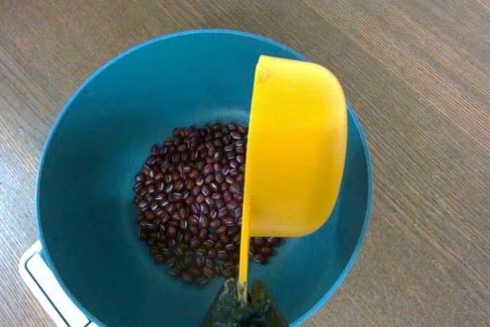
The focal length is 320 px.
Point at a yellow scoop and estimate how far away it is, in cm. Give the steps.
Location: (296, 139)
Edges: (246, 176), (339, 183)
Size in the image = √((339 - 246)² + (183 - 176)²) = 93 px
Actual size ≈ 2.7 cm
Depth = focal length · actual size / size in the image = 320 · 2.7 / 93 = 9.3 cm
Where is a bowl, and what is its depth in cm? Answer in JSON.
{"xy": [175, 83], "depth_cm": 20.9}
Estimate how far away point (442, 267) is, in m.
0.247
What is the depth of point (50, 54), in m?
0.302
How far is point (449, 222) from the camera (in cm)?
25.6
